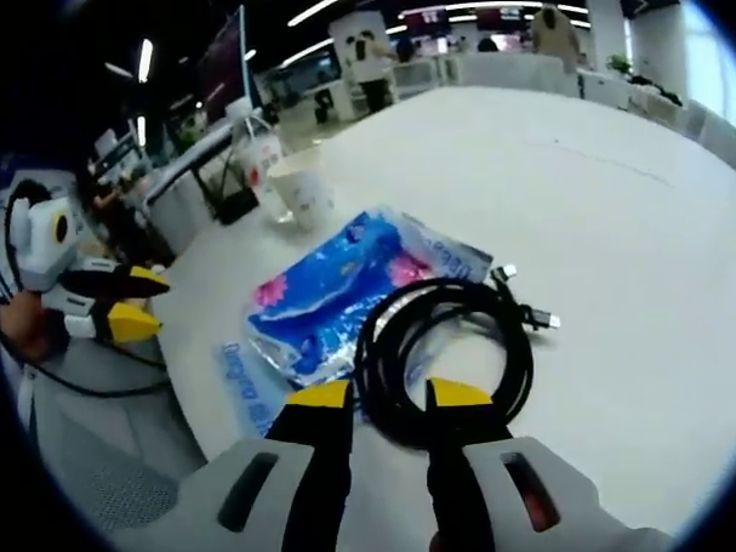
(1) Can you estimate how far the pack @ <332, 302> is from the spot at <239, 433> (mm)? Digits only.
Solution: 127
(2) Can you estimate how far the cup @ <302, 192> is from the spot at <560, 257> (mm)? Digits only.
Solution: 253
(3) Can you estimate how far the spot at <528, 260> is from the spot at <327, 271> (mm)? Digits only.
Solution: 164
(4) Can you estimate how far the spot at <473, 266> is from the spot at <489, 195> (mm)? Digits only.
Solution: 126
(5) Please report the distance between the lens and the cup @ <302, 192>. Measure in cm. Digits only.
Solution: 25.1
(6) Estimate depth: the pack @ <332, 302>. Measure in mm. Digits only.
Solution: 171
